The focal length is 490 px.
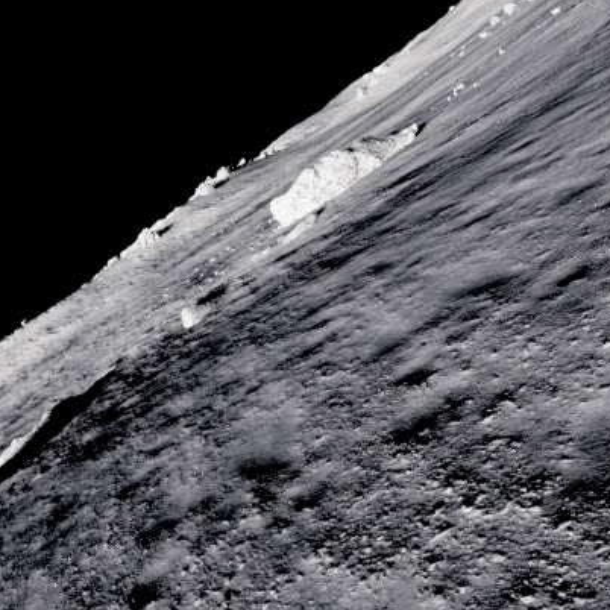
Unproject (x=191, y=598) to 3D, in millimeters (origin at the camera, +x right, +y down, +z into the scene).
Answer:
(-1188, 3014, 5322)

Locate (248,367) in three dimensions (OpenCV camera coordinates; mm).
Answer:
(-1273, 1326, 10819)

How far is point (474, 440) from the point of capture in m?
4.83

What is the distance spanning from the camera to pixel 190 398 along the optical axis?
11.4 metres

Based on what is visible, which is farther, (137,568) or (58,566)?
(58,566)

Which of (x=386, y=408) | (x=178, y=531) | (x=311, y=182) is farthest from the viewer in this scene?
(x=311, y=182)

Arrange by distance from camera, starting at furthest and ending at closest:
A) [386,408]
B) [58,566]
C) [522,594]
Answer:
[58,566]
[386,408]
[522,594]

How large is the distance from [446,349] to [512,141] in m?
9.55

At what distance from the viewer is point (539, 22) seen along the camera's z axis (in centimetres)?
3417

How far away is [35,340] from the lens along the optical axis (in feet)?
240

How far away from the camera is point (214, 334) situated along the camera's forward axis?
1599 centimetres

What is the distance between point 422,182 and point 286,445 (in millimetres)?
12067

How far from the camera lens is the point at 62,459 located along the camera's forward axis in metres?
13.8

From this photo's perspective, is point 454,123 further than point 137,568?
Yes

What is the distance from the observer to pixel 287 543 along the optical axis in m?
5.17

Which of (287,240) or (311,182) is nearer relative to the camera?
(287,240)

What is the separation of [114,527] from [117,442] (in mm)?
4277

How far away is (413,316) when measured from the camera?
799 centimetres

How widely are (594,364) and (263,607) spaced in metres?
3.74

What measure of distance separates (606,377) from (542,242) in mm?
3496

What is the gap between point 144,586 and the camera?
6031 millimetres

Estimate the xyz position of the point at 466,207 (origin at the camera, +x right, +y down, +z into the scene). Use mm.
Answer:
(3691, -2299, 11108)

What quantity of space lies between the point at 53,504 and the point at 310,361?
21.6ft
